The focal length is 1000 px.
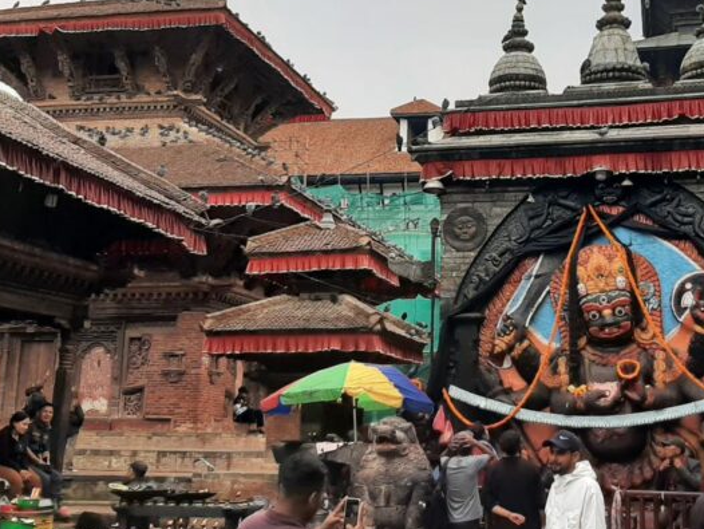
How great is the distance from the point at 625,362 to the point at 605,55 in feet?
16.0

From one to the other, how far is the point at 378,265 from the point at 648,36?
1850 centimetres

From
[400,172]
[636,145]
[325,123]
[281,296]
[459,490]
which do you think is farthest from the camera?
[325,123]

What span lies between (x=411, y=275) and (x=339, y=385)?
8.35 feet

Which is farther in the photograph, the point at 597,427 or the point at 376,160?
the point at 376,160

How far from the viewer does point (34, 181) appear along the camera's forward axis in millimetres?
10408

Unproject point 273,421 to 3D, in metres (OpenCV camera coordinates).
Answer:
(-1.41, 2.88, 19.25)

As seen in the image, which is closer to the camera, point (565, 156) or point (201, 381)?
point (565, 156)

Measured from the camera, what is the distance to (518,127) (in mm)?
13143

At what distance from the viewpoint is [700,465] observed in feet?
36.4

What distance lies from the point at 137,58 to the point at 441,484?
20.0 meters

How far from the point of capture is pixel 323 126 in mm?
45748

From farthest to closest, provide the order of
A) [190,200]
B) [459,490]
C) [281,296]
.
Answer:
[281,296] → [190,200] → [459,490]

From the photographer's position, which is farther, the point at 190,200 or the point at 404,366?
the point at 404,366

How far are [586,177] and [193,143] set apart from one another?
1571cm

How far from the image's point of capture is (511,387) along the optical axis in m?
12.4

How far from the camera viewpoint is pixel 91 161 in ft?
40.6

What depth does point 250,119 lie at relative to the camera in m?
30.7

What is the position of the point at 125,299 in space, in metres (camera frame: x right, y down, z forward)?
(-4.84, 0.71, 22.62)

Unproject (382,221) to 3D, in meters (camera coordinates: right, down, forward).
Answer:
(1.09, -1.53, 35.83)

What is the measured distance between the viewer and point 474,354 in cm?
1269

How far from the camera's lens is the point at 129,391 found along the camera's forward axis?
22327 millimetres

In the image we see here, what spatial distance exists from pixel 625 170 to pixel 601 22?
332cm
